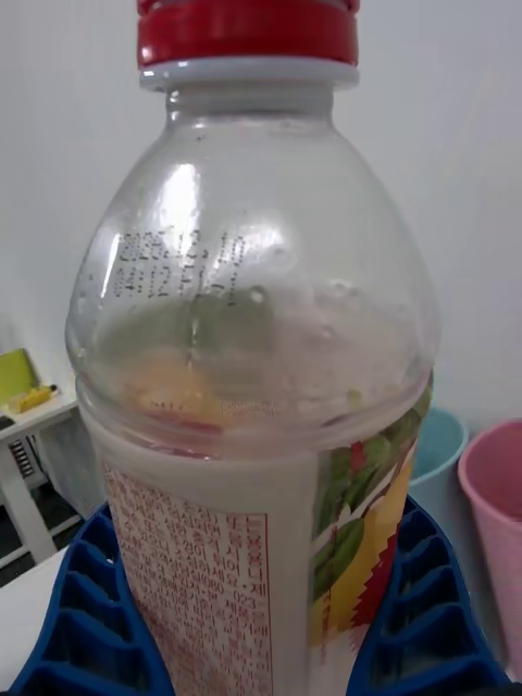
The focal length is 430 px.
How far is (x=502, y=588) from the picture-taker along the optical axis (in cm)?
27.5

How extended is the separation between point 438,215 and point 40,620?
0.744 meters

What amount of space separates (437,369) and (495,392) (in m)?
0.056

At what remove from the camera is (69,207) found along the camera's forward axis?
0.950m

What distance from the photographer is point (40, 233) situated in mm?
1162

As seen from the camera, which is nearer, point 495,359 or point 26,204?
point 495,359

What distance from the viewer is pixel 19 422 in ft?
4.778

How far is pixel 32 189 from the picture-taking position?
108.5 centimetres

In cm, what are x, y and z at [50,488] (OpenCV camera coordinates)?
(-115.0, 76.9, 237.0)

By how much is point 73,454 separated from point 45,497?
2.380 ft

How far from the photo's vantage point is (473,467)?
31.9 cm

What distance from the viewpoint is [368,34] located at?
0.354 meters

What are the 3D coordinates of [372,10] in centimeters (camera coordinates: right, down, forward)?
(9.5, -27.9, 34.5)

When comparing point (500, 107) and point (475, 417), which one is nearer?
point (500, 107)

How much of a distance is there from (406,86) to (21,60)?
0.883m

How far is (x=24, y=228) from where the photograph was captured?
1254 millimetres

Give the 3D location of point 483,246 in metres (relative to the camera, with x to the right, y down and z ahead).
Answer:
(0.186, -0.086, 0.347)

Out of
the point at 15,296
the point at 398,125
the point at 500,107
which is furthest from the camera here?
the point at 15,296

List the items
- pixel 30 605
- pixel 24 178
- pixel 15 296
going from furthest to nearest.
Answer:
pixel 15 296, pixel 24 178, pixel 30 605

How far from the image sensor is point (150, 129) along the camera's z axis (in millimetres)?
623

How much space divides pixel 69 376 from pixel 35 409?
20.6 centimetres
